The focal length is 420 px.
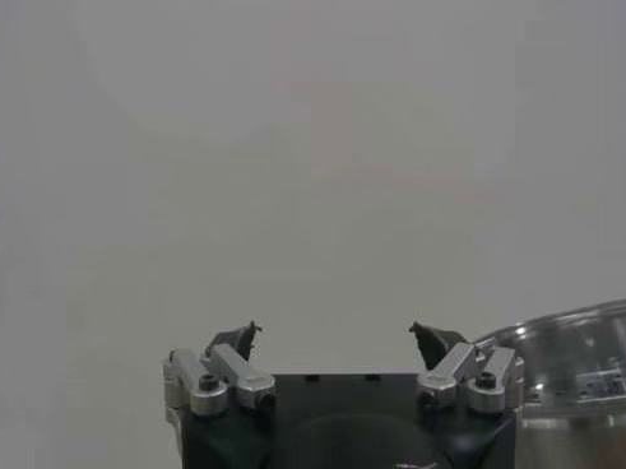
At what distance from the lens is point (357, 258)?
0.627 m

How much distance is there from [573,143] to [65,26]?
0.767 metres

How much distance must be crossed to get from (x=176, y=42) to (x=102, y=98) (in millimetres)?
125

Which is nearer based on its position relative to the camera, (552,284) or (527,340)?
(527,340)

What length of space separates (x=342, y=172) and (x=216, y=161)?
0.597ft

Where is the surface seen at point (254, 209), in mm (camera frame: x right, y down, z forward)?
(-83, -35, 596)

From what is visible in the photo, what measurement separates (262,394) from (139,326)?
0.465 m

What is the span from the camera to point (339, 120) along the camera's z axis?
61.8 cm

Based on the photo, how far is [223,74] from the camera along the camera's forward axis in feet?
1.922

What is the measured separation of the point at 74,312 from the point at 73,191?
0.161m

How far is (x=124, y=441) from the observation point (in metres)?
0.564

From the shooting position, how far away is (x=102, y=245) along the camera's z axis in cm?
56.1

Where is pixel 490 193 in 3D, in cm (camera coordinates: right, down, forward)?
(27.8, -6.5, 65.6)

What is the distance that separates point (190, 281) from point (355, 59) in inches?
15.68

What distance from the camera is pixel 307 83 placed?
60.7 centimetres

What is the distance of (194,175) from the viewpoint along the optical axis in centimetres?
58.0

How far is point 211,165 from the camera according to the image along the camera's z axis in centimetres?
58.4

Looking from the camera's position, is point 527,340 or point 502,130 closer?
point 527,340

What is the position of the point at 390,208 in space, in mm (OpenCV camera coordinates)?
(117, -39, 632)

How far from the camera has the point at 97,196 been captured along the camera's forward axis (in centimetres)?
56.0
